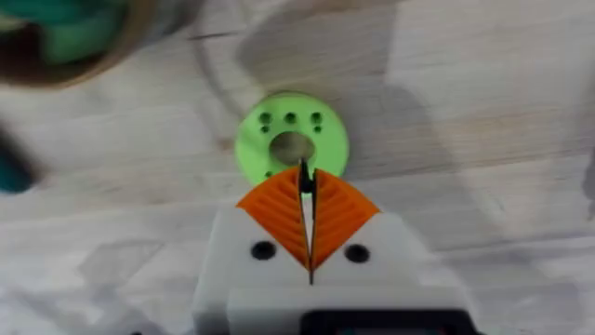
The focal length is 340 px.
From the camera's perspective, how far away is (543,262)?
0.340 m

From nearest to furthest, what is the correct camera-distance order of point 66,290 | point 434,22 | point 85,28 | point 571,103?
point 85,28
point 434,22
point 571,103
point 66,290

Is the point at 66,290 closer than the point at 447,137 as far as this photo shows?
No

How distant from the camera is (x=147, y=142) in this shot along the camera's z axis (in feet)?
0.945

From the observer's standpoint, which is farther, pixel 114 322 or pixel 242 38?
pixel 114 322

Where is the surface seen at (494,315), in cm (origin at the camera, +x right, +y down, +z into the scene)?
(21.1, 16.9, 37.3)

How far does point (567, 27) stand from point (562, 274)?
247 millimetres

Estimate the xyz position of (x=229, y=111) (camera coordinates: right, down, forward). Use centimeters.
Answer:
(-5.9, -4.1, 27.4)

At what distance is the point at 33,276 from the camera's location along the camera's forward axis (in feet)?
1.180

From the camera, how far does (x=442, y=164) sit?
0.294 meters

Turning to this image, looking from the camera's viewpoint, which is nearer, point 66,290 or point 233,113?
point 233,113

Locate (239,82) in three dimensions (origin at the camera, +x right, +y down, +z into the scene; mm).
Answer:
(-48, -62, 264)

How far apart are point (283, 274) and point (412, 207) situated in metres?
0.227

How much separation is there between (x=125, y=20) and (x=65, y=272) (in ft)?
1.052

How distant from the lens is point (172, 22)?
23.7 cm

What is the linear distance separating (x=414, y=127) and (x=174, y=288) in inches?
11.52

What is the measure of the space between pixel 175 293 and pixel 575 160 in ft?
1.326

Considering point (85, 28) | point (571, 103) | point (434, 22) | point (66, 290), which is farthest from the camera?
point (66, 290)

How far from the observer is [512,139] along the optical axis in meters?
0.283

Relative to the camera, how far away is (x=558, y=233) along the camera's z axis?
1.063 feet

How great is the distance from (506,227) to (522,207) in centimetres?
2.5

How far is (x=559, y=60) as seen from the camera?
254 mm

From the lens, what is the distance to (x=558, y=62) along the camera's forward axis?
254 mm
